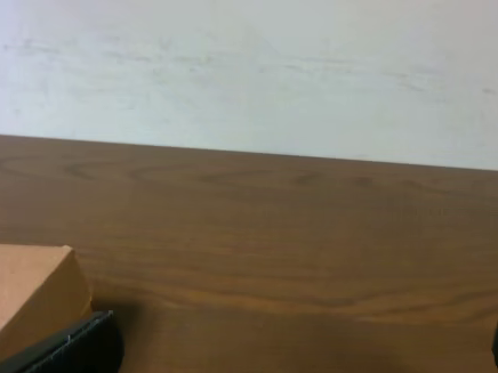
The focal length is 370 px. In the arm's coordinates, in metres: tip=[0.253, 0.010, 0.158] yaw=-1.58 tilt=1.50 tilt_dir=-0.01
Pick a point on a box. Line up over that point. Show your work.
Box: pixel (10, 289)
Spot straight below the gripper: below the image
Gap right in the image ≈ -0.144 m
Gap up in the image ≈ 0.076 m
Image right, in the arm's axes = (cos(yaw), sin(yaw)) = (cos(-1.58), sin(-1.58)) = (-0.009, -1.000)
Image up, in the arm's axes = (-sin(yaw), cos(yaw)) = (1.000, -0.009)
Move = gap right × image right + gap up × image up = -0.144 × (-0.009, -1.000) + 0.076 × (1.000, -0.009) = (0.077, 0.143) m
New position = tip + move = (0.253, 0.010) + (0.077, 0.143) = (0.330, 0.153) m
Length of the move = √(0.077² + 0.143²) = 0.162 m
Lined up before moving (within 0.02 m)? 0.162 ≥ 0.02, so no
